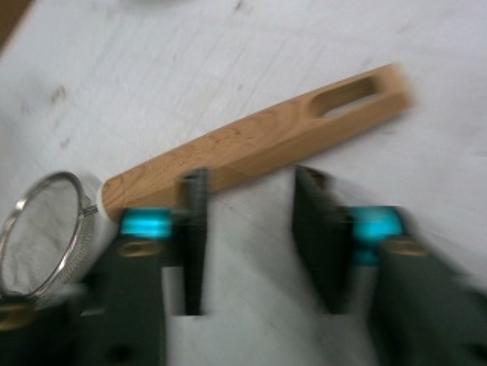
The longest measurement of the wooden handle is around 4.5 inches.
For the wooden handle, the width is 0.8 inches.
